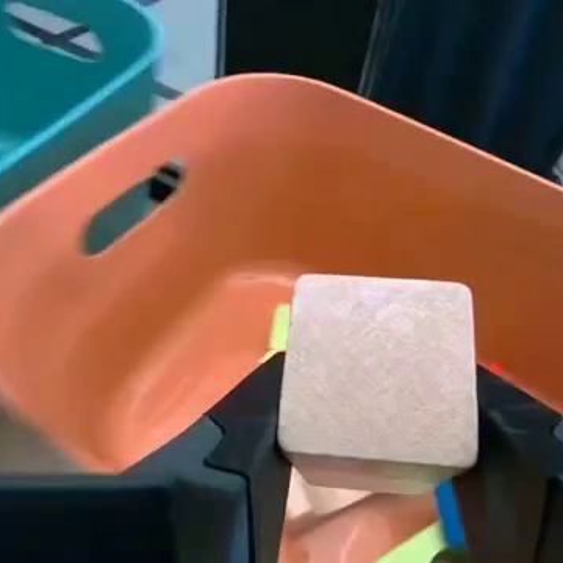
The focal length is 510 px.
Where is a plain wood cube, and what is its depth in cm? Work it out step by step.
Location: (379, 398)
Edge pixels: (284, 379), (474, 390)
Size in the image = sqrt((474 - 284)^2 + (390 - 379)^2) = 190 px
True size ≈ 3.0 cm
Depth = focal length * true size / size in the image = 510 * 3.0 / 190 = 8.1 cm
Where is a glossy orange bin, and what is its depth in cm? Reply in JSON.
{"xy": [107, 338], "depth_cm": 22.5}
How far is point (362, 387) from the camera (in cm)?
7.9
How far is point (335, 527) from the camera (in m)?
0.223
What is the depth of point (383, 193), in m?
0.250
